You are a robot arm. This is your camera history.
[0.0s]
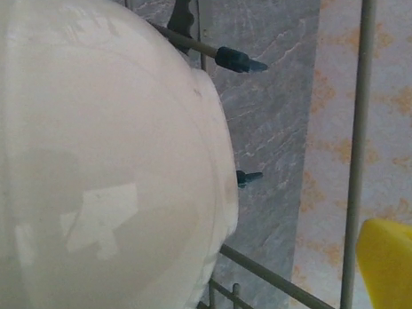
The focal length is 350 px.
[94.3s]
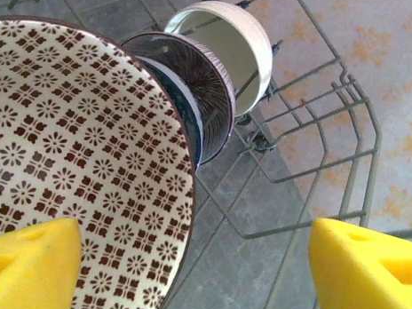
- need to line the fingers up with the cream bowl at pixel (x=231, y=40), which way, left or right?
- Right.
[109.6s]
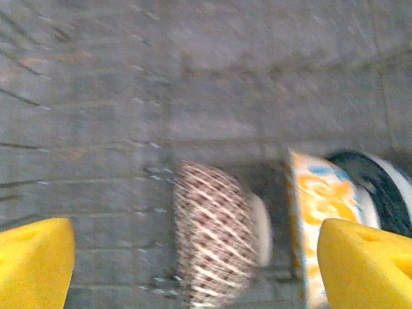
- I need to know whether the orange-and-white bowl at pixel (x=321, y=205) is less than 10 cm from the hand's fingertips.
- No.
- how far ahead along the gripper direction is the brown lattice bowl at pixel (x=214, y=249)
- 8.6 cm.
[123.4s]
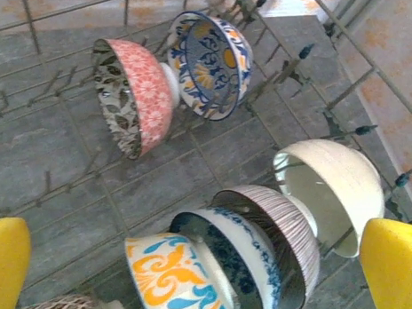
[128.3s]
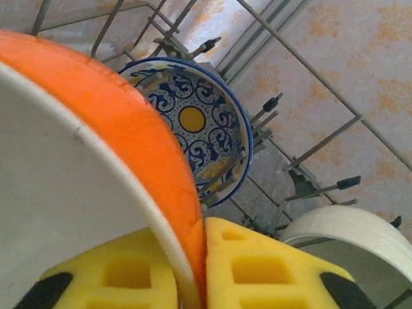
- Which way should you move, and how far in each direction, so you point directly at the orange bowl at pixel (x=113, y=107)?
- Left by 1.7 cm, up by 4.0 cm.
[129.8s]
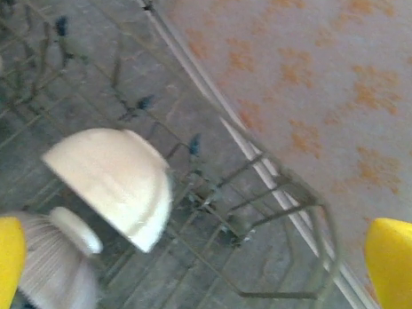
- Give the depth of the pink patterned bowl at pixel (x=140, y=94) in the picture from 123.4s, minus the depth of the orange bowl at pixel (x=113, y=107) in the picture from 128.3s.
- 20.7 cm.
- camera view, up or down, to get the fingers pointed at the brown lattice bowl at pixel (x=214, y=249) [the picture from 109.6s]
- Down.
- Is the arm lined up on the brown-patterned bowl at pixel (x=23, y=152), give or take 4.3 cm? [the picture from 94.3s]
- No.
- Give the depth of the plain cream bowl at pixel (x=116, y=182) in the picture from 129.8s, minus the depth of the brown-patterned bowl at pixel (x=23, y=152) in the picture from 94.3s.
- 9.6 cm.
